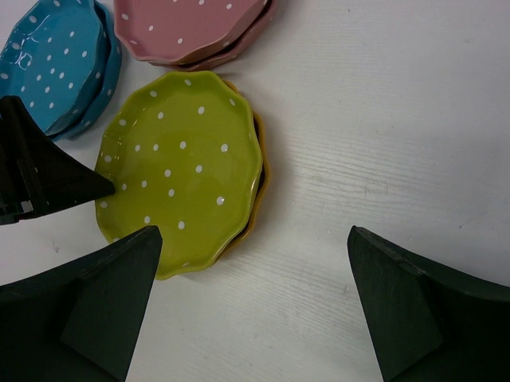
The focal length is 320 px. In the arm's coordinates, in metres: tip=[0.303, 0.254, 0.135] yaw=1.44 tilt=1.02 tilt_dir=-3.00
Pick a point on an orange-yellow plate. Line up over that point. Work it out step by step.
Orange-yellow plate: pixel (261, 179)
Spot straight below the gripper: (316, 229)
Gap right in the picture ≈ -0.043 m
Gap up in the picture ≈ 0.044 m
Picture right, in the arm's axes = (cos(yaw), sin(yaw)) = (cos(1.44), sin(1.44)) = (0.130, 0.991)
Picture up, in the arm's axes = (-sin(yaw), cos(yaw)) = (-0.991, 0.130)
Move = gap right * picture right + gap up * picture up = -0.043 * (0.130, 0.991) + 0.044 * (-0.991, 0.130) = (-0.049, -0.037) m
Target = tip + move = (0.303, 0.254) + (-0.049, -0.037) = (0.254, 0.217) m
Length of the move = sqrt((-0.049)^2 + (-0.037)^2) = 0.061 m
Lined up to begin with (within 0.02 m)? 0.061 >= 0.02, so no
